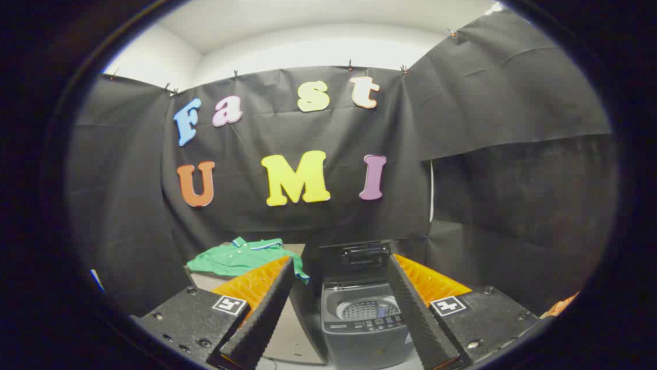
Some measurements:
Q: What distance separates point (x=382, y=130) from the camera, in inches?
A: 37.0 in
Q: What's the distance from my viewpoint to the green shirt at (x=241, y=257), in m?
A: 0.537 m
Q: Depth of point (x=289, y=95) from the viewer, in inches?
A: 34.5 in
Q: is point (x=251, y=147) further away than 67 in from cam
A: No
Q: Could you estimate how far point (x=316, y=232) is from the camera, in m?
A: 1.037 m
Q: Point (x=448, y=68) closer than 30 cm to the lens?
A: No
